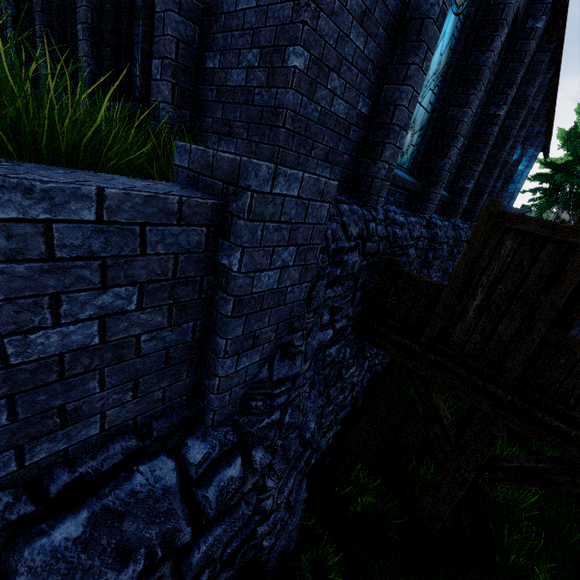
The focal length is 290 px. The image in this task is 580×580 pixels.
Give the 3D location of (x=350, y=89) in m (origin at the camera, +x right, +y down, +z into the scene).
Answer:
(0.77, -2.57, 3.72)

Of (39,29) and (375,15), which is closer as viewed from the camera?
(375,15)

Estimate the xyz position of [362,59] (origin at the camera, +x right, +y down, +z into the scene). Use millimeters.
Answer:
(922, -2914, 3664)

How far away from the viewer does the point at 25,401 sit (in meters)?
1.60

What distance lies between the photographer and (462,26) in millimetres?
5352

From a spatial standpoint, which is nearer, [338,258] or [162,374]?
[162,374]

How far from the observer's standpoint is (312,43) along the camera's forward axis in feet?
9.87

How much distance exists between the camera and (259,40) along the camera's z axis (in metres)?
3.22

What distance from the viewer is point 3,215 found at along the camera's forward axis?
4.02 feet

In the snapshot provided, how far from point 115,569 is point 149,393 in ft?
3.47

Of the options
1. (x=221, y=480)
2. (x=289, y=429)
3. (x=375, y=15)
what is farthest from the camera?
(x=375, y=15)

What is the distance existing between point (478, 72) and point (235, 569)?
8.84 meters

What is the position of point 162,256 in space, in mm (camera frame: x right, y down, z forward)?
(-809, -210, 1843)

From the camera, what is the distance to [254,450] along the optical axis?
9.38 ft

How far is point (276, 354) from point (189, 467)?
45.9 inches

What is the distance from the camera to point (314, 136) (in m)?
3.60

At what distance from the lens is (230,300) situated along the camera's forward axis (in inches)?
84.1

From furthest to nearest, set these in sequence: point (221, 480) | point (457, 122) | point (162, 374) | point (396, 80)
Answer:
point (457, 122), point (396, 80), point (221, 480), point (162, 374)

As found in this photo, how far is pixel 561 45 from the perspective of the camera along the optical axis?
9.38m

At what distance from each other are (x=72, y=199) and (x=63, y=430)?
1444 mm

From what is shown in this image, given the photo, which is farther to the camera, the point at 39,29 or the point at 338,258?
the point at 39,29

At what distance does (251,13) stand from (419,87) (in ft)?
7.99

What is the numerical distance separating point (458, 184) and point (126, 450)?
33.4ft
